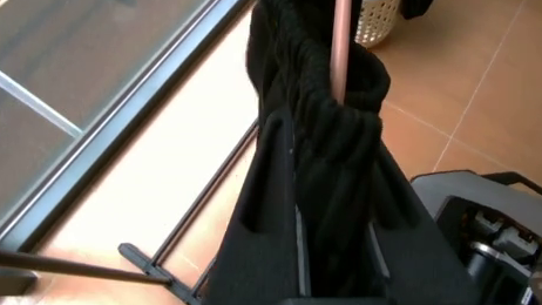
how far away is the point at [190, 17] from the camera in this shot 148.2 centimeters
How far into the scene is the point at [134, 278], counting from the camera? 92.6 centimeters
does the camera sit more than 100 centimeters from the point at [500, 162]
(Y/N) Y
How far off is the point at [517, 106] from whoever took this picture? 134.6 centimeters
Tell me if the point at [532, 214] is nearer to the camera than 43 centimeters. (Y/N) N
